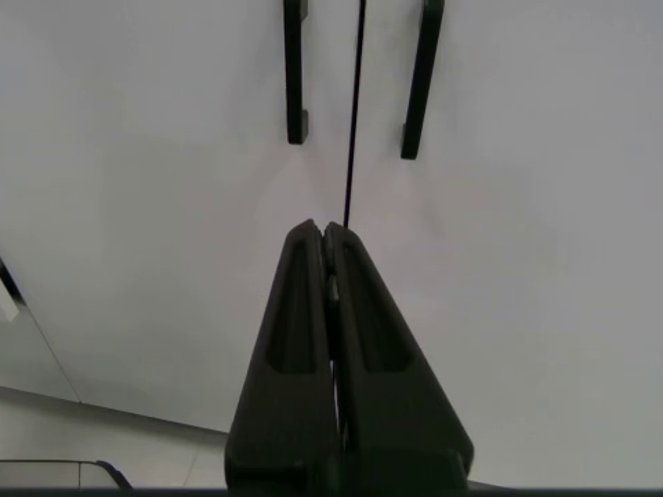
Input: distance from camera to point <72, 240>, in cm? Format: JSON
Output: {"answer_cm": 42.9}
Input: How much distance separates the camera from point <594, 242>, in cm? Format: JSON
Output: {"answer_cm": 33.8}
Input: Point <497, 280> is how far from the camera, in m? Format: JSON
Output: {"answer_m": 0.374}
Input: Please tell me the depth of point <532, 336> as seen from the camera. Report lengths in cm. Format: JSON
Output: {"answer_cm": 40.8}
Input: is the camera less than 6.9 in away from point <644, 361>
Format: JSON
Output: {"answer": false}
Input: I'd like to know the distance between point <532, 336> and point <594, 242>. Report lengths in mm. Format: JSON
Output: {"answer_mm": 108}
